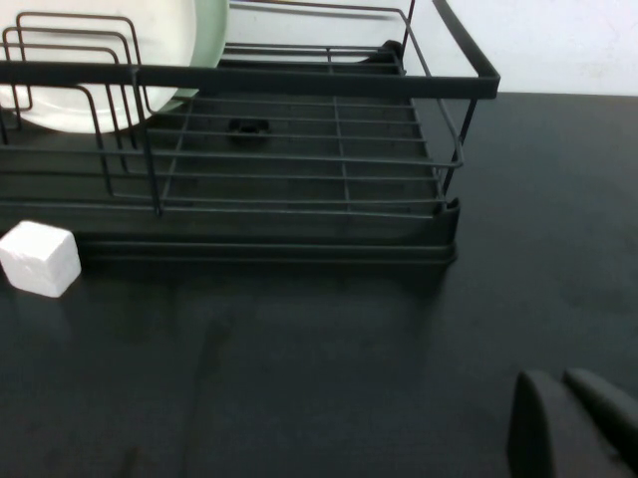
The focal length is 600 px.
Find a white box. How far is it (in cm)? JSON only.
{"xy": [38, 253], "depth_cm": 37.4}
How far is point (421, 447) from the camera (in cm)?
32.5
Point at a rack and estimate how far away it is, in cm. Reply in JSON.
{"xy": [295, 159], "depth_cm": 50.1}
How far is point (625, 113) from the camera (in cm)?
68.8
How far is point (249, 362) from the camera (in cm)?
35.9
